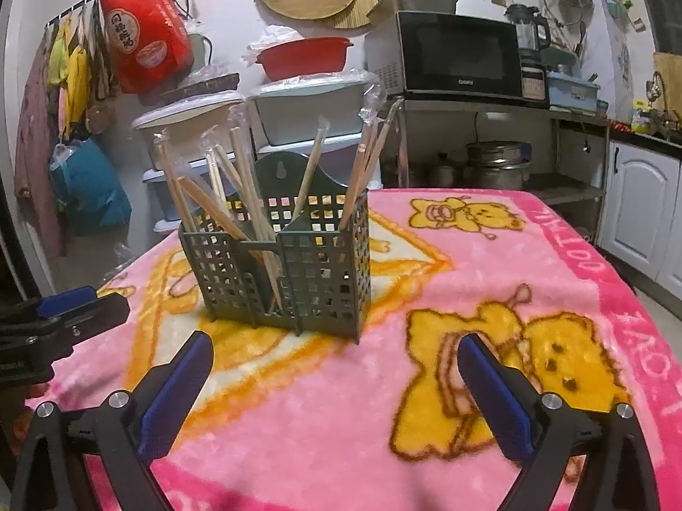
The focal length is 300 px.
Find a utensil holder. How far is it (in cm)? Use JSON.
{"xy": [325, 281], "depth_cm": 25.1}
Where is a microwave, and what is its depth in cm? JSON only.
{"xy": [424, 56], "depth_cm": 70.4}
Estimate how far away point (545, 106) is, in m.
0.83
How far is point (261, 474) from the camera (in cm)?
15.6
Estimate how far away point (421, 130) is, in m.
1.18
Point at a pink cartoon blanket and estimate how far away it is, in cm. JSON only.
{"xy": [353, 454], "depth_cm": 16.7}
